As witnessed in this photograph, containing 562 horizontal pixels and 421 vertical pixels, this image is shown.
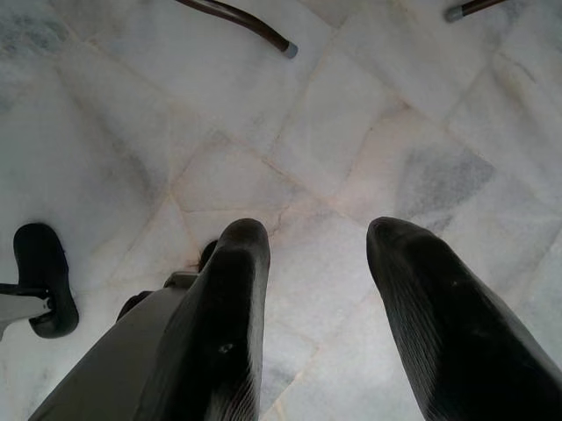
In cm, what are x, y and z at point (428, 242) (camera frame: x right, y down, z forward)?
(3.2, 0.8, 7.6)

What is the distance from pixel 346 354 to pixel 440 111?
504mm

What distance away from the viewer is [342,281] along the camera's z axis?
26.10 inches

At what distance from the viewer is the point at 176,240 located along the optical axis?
24.93 inches

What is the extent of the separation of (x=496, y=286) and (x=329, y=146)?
432 millimetres

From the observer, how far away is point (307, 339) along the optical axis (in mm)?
653

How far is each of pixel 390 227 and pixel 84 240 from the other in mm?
647

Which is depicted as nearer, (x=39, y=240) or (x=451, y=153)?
(x=39, y=240)

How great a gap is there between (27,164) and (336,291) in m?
0.593

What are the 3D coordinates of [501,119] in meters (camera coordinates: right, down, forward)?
(0.445, -0.176, 0.713)

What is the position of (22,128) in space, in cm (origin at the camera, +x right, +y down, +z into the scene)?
(-45.1, -13.7, 61.4)

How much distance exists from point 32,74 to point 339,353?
74.4cm

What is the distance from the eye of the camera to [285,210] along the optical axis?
65.7cm

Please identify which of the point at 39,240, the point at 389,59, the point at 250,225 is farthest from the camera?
the point at 389,59

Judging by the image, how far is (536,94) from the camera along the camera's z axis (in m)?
0.724

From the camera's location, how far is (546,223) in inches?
28.17

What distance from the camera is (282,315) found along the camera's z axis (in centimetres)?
64.9

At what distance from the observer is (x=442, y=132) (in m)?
0.697

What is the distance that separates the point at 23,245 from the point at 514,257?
0.906 metres

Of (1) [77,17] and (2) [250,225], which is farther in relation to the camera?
(1) [77,17]

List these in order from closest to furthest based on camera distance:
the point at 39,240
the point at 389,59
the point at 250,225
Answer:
the point at 250,225 → the point at 39,240 → the point at 389,59

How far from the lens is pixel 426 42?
27.61 inches
